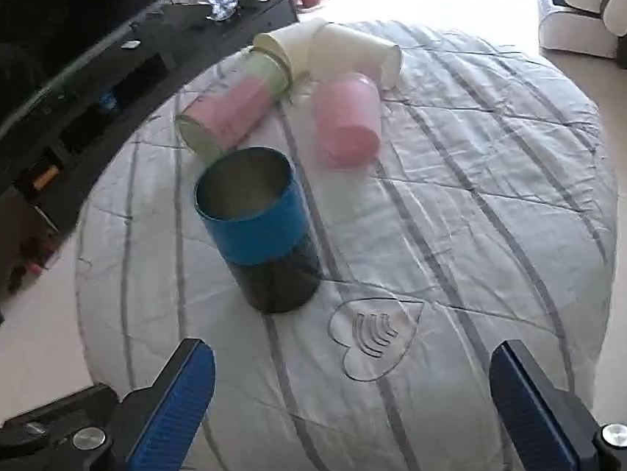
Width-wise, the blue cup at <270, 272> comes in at 6.1 cm.
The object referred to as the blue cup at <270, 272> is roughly 11.9 cm long.
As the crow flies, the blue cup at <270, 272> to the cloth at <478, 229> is 16.2 cm.
